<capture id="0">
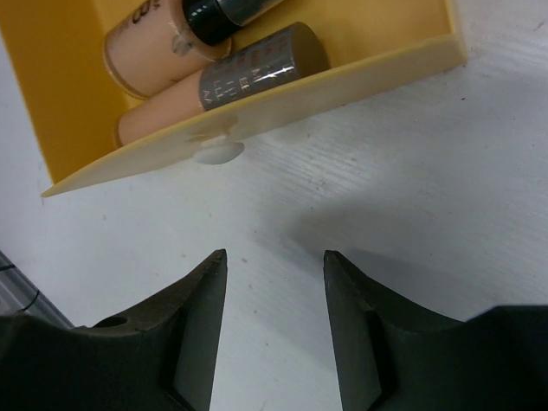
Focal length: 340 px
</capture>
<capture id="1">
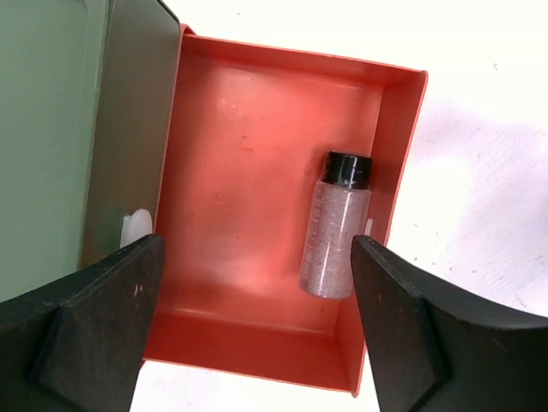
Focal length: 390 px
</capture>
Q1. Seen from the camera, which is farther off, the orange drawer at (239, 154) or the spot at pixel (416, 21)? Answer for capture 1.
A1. spot at pixel (416, 21)

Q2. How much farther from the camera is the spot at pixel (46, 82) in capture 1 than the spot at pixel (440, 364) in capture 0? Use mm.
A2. 70

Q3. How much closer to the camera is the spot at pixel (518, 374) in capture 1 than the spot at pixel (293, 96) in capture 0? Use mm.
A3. 53

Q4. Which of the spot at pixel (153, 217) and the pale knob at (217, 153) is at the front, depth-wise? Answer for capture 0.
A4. pale knob at (217, 153)

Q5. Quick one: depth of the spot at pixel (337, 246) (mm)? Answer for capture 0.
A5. 158

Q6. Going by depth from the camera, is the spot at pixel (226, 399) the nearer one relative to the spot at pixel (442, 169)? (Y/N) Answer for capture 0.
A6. N

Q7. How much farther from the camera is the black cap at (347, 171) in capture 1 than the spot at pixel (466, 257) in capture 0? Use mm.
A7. 101

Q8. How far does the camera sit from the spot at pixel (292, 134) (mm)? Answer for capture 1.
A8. 255

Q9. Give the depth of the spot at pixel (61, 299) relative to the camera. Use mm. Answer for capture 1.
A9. 85

